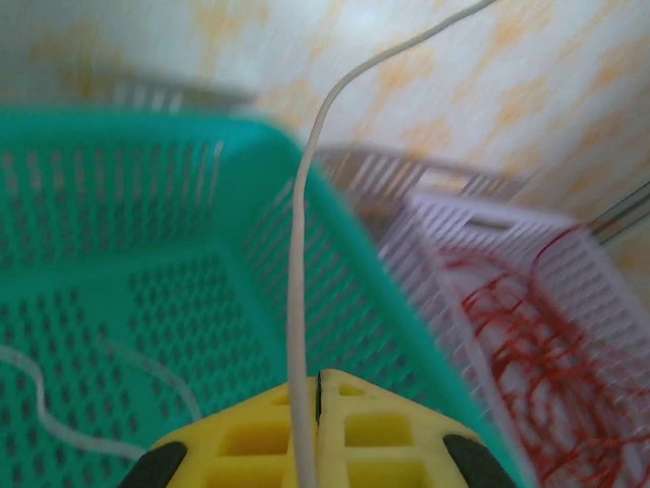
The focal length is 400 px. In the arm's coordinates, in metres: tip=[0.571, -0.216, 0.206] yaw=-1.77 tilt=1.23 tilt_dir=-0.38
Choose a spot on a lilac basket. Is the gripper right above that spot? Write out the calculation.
Lilac basket: pixel (437, 229)
Spot straight below the gripper: below the image
Offset right in the image ≈ 0.186 m
Offset up in the image ≈ 0.241 m
Image right, in the arm's axes = (cos(yaw), sin(yaw)) = (cos(-1.77), sin(-1.77)) = (-0.198, -0.980)
Image up, in the arm's axes = (-sin(yaw), cos(yaw)) = (0.980, -0.198)
Move = offset right * image right + offset up * image up = 0.186 * (-0.198, -0.980) + 0.241 * (0.980, -0.198) = (0.199, -0.230) m
Target = tip + move = (0.571, -0.216) + (0.199, -0.230) = (0.770, -0.446) m
Length of the move = sqrt(0.199^2 + (-0.230)^2) = 0.304 m
Lined up (within 0.02 m)? 0.304 >= 0.02, so no
